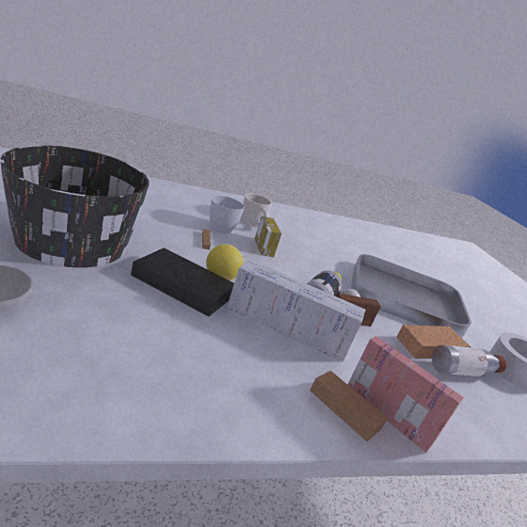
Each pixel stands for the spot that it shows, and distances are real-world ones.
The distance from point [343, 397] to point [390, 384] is 6 centimetres.
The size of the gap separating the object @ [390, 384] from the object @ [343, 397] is 2 centimetres.
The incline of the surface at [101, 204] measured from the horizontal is 84°.
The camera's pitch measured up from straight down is 64°.
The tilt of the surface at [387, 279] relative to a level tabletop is 0°.
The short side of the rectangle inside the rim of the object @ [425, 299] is 19 centimetres.
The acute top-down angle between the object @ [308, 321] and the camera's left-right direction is 20°.
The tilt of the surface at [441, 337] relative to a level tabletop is 0°.
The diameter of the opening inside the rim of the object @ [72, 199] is 21 centimetres.
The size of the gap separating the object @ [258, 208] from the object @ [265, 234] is 3 centimetres.
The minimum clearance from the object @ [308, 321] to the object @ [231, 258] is 3 centimetres.
